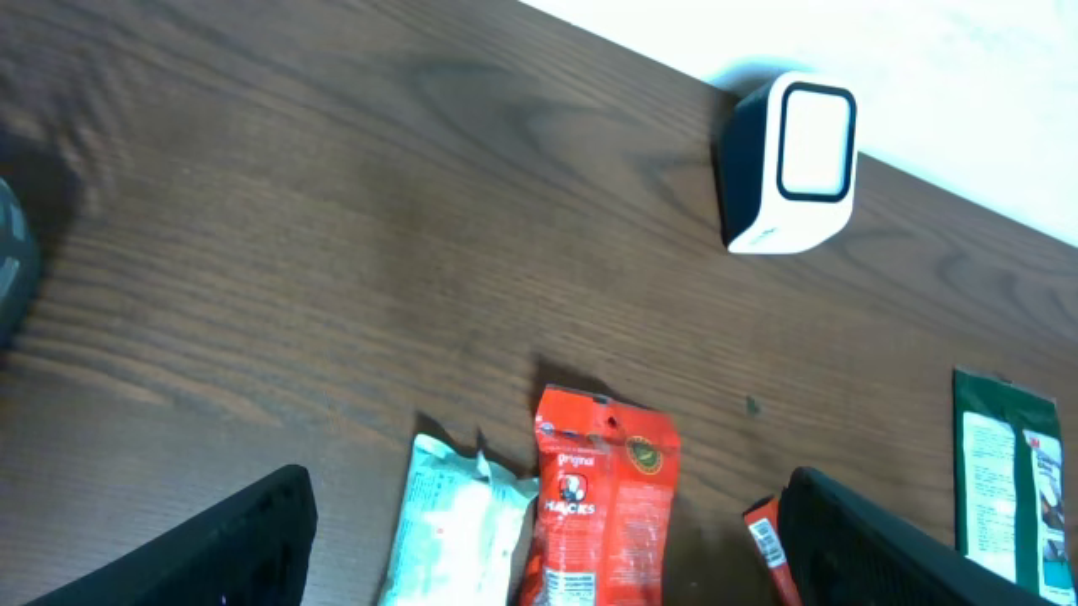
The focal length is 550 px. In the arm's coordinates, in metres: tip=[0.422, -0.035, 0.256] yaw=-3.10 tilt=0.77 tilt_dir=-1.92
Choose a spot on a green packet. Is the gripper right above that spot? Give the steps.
Green packet: at (465, 495)
Spot straight below the gripper: (389, 454)
Offset right in the picture ≈ 0.042 m
Offset up in the picture ≈ -0.023 m
Picture right, in the arm's axes = (cos(yaw), sin(yaw)) = (cos(-3.10), sin(-3.10)) = (-0.999, -0.042)
Picture up, in the arm's axes = (-sin(yaw), cos(yaw)) = (0.042, -0.999)
Move = offset right · picture right + offset up · picture up = 0.042 · (-0.999, -0.042) + (-0.023) · (0.042, -0.999) = (-0.043, 0.021) m
Target = tip + move = (0.422, -0.035) + (-0.043, 0.021) = (0.379, -0.014) m
Length of the move = √((-0.043)² + 0.021²) = 0.048 m
Lined up (within 0.02 m)? 0.048 ≥ 0.02, so no
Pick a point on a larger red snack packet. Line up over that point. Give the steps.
Larger red snack packet: at (608, 440)
Spot straight below the gripper: (389, 454)
Offset right in the picture ≈ 0.134 m
Offset up in the picture ≈ 0.010 m
Picture right, in the arm's axes = (cos(yaw), sin(yaw)) = (cos(-3.10), sin(-3.10)) = (-0.999, -0.042)
Picture up, in the arm's axes = (-sin(yaw), cos(yaw)) = (0.042, -0.999)
Move = offset right · picture right + offset up · picture up = 0.134 · (-0.999, -0.042) + 0.010 · (0.042, -0.999) = (-0.133, -0.016) m
Target = tip + move = (0.422, -0.035) + (-0.133, -0.016) = (0.289, -0.051) m
Length of the move = √((-0.133)² + (-0.016)²) = 0.134 m
Lined up already (within 0.02 m)? 0.134 ≥ 0.02, so no
